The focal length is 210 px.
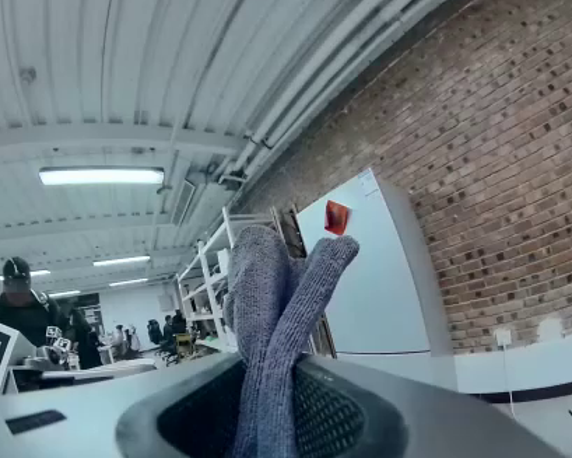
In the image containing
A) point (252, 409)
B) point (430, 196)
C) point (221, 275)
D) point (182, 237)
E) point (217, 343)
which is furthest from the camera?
point (182, 237)

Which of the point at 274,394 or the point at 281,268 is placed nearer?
the point at 274,394

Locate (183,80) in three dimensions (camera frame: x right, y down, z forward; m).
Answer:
(-0.814, -1.253, 1.474)

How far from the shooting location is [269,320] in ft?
0.302

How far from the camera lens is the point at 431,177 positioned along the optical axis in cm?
121.8

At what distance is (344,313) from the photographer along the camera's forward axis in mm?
1037

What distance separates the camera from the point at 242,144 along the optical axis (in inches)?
91.20

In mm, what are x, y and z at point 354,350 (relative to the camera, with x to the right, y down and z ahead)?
(368, 625, 982)

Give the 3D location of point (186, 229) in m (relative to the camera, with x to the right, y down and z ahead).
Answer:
(-1.807, -0.021, 3.628)

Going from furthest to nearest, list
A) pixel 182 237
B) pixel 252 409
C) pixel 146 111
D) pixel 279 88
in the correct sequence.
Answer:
pixel 182 237
pixel 279 88
pixel 146 111
pixel 252 409

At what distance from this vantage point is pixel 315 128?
6.308 feet

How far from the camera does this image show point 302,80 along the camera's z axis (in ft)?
4.741

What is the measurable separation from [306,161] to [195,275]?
3.009 meters

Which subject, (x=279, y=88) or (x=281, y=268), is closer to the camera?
(x=281, y=268)

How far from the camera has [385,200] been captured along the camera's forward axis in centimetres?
88.9

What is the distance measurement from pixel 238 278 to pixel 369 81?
192.8 cm

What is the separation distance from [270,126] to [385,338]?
1.923 m

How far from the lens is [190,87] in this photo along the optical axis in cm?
151.5

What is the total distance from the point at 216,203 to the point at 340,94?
6.878 feet

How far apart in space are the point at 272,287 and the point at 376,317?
38.77 inches

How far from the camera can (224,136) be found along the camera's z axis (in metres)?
2.207

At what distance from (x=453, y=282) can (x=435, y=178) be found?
647 mm
